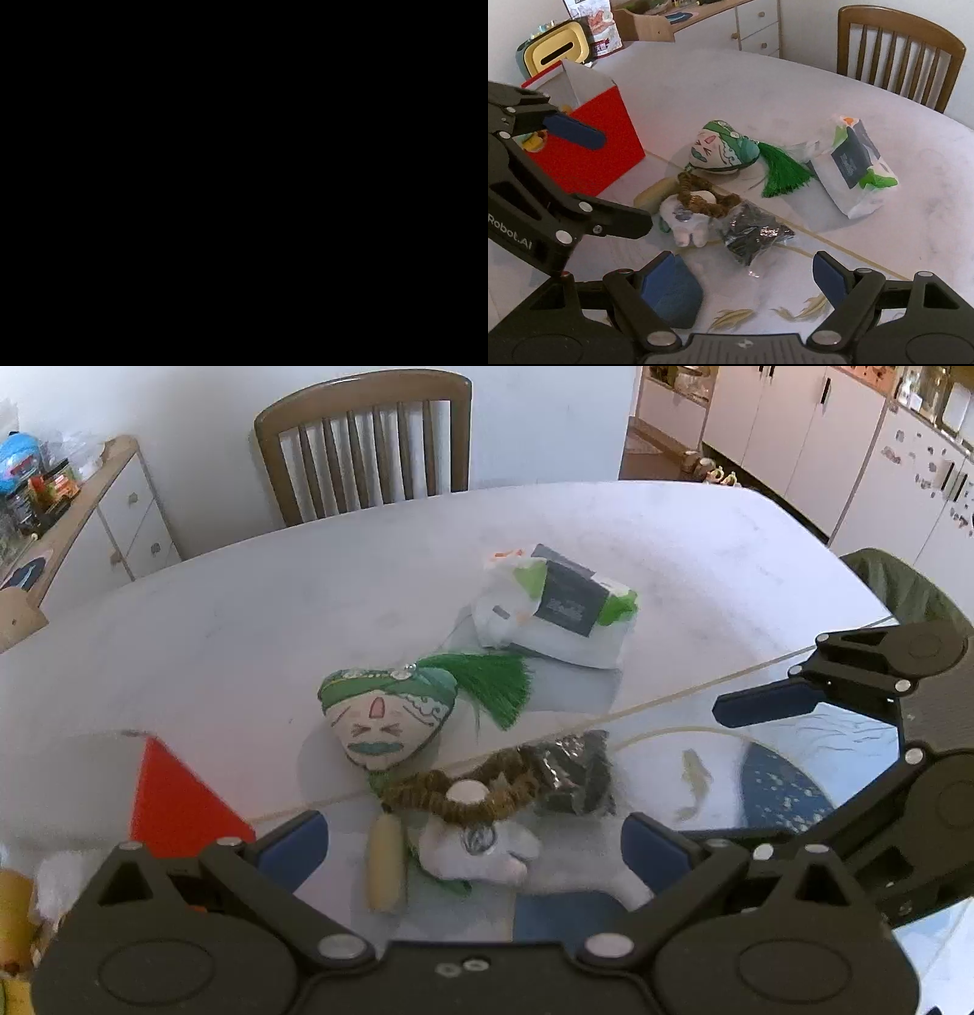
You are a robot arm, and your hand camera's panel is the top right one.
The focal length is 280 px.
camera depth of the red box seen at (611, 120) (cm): 27.2
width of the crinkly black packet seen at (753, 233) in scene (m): 0.048
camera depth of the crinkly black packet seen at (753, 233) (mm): 221
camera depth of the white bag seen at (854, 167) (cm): 24.4
